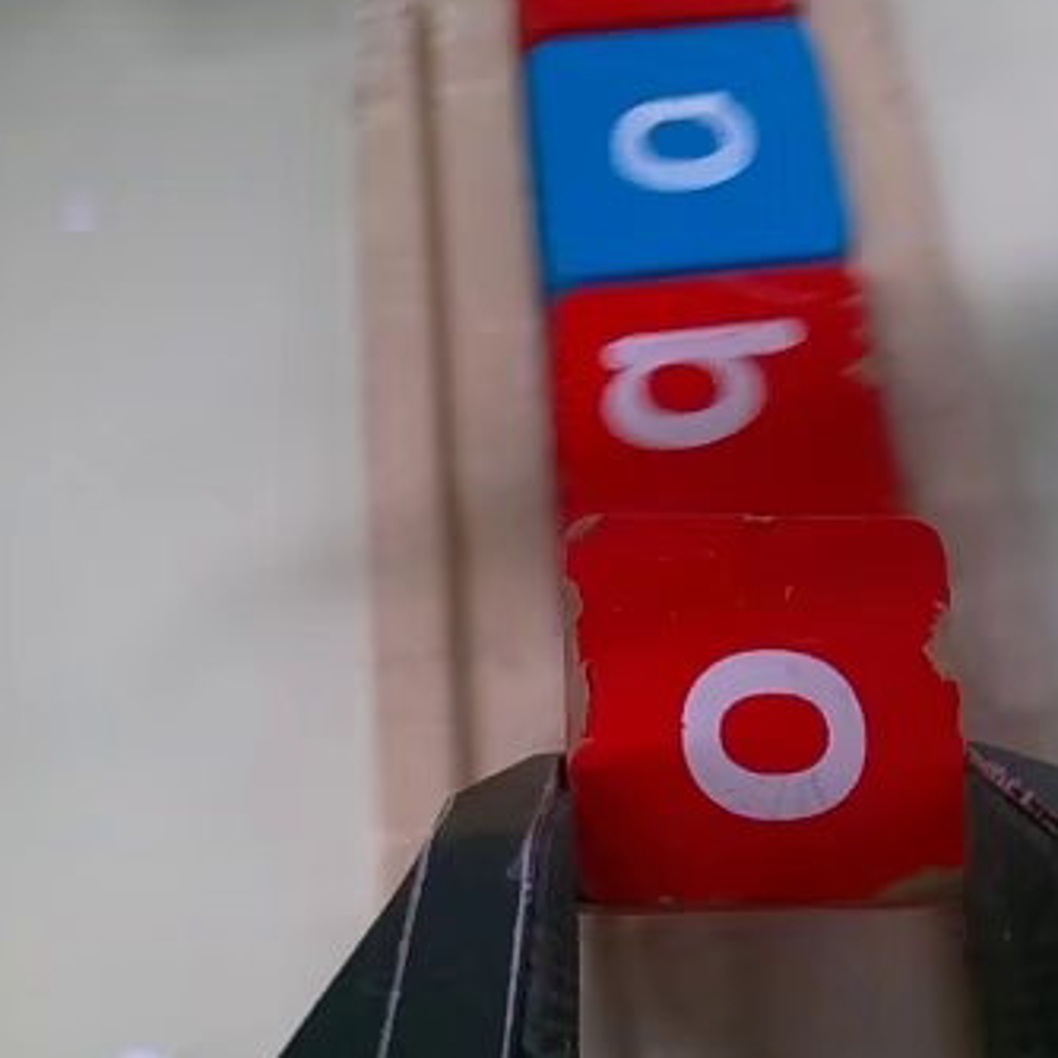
> For my lab report, what is the width of the red block seen at (768, 749)? (Unit: cm) Just the number.
2.9
> i need the depth for the red block seen at (768, 749)
(Unit: cm) Just the number.
9.7
